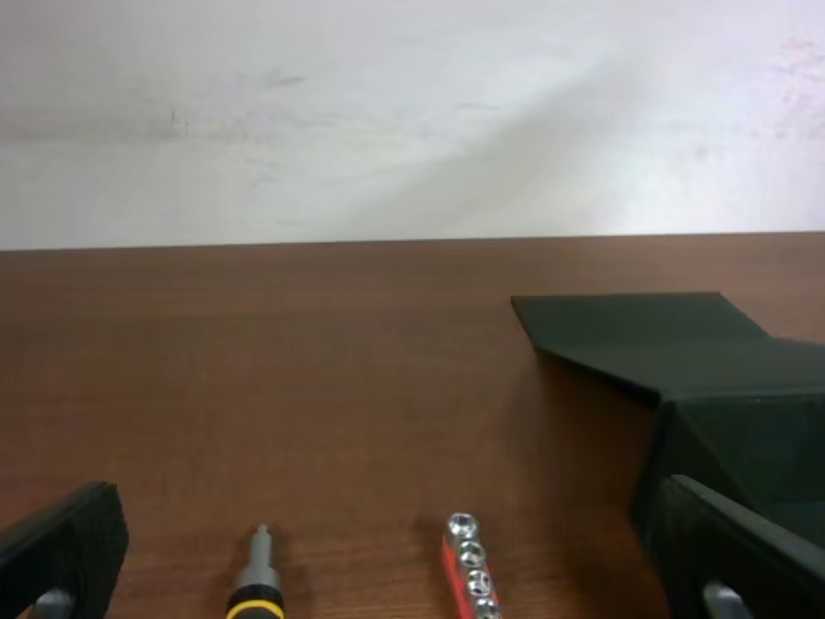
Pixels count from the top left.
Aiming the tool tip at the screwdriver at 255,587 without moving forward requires six centimetres left and fourteen centimetres down.
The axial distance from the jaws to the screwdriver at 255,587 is nine centimetres.
